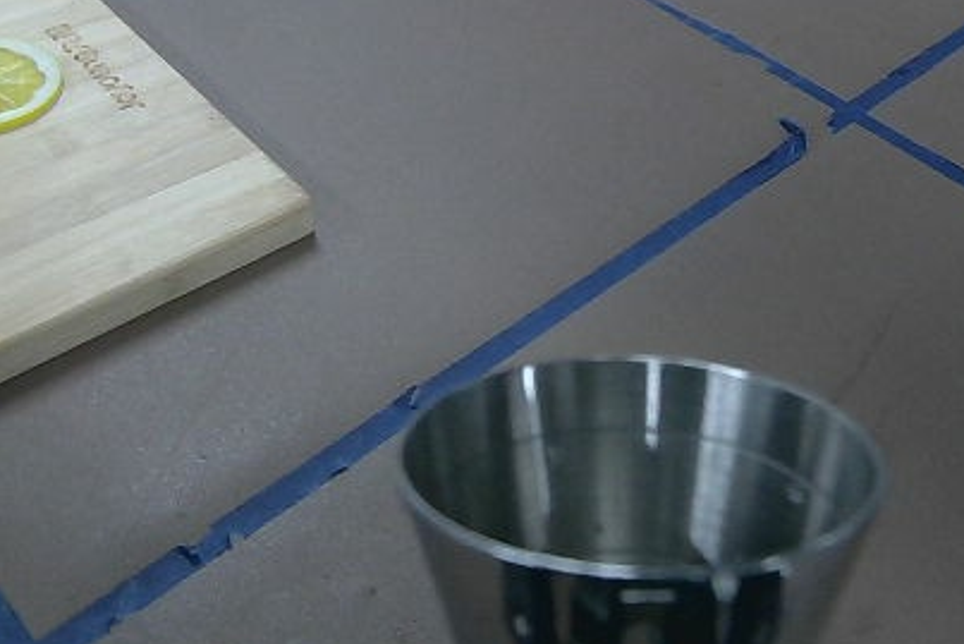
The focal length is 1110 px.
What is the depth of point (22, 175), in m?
0.401
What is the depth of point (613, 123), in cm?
48.9
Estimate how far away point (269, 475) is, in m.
0.340
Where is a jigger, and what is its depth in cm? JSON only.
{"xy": [639, 527], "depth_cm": 14.0}
